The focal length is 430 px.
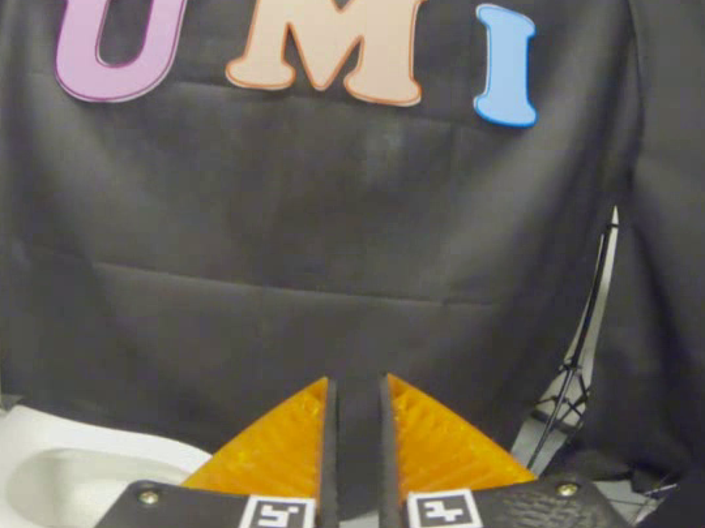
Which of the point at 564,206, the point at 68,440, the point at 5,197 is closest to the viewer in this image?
the point at 68,440

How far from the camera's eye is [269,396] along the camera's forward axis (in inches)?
32.91

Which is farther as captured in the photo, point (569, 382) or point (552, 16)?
point (569, 382)

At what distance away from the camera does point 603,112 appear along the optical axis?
0.807 m

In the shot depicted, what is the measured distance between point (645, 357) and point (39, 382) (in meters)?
1.451

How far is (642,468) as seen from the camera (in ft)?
3.058

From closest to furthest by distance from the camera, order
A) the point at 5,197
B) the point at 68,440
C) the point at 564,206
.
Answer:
the point at 68,440 → the point at 5,197 → the point at 564,206

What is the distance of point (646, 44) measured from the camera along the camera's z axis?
0.792m

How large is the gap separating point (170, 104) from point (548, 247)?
84.2cm

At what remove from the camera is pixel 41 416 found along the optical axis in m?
0.563

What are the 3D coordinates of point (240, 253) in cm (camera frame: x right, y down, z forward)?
(-20.5, -1.9, 76.8)

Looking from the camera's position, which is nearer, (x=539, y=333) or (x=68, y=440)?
(x=68, y=440)

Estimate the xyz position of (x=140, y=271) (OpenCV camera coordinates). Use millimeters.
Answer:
(-402, 26, 745)

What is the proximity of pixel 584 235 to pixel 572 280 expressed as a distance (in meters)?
0.129

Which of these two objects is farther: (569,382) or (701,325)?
(569,382)

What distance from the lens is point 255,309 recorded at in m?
0.792

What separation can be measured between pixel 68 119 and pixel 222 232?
415 mm

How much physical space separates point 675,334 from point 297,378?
0.868m

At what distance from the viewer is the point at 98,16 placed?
0.597 m

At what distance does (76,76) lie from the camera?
0.631 m

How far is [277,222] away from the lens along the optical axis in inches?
30.01

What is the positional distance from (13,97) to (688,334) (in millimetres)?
1586

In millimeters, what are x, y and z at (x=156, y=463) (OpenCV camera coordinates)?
(-300, 365, 548)
